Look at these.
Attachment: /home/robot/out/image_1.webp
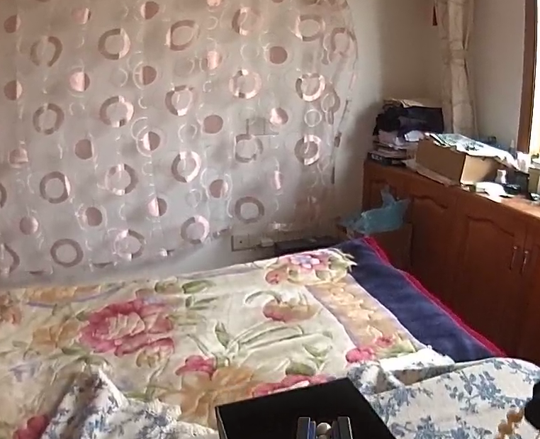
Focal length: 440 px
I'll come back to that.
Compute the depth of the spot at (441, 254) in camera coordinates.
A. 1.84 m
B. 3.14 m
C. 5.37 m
A. 1.84 m
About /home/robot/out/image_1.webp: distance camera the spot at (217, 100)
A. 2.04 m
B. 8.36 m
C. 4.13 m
A. 2.04 m
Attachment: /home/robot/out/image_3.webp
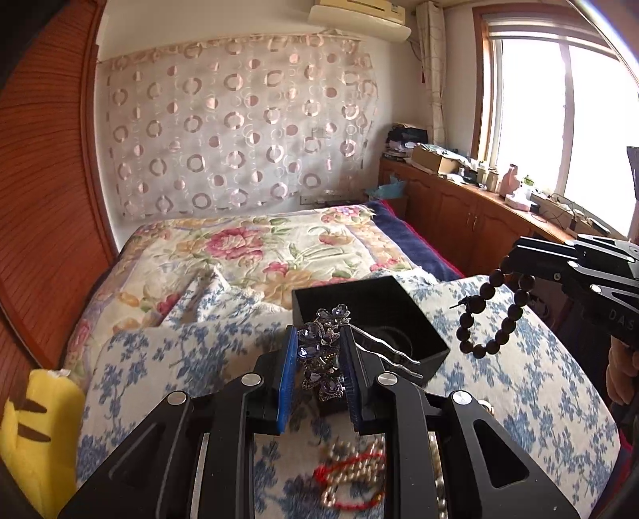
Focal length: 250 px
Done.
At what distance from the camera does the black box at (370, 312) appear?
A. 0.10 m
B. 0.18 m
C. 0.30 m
C. 0.30 m
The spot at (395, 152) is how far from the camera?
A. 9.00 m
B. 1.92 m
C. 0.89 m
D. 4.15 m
B. 1.92 m
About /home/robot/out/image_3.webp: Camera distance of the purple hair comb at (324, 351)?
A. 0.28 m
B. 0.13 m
B. 0.13 m
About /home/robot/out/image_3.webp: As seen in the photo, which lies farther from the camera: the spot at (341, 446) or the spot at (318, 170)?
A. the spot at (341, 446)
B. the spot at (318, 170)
B. the spot at (318, 170)
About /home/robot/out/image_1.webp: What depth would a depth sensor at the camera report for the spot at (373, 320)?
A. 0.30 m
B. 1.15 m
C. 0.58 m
B. 1.15 m
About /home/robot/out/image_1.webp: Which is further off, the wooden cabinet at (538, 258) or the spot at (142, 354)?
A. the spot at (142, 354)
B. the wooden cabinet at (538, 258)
B. the wooden cabinet at (538, 258)
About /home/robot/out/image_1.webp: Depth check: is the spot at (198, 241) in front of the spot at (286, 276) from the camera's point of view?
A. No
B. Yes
A. No
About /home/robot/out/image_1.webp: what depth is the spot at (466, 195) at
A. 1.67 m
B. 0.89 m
A. 1.67 m
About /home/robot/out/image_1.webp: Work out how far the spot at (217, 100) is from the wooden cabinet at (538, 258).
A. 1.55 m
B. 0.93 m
A. 1.55 m
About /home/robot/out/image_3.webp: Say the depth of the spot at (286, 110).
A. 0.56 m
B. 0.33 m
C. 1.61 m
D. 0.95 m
C. 1.61 m
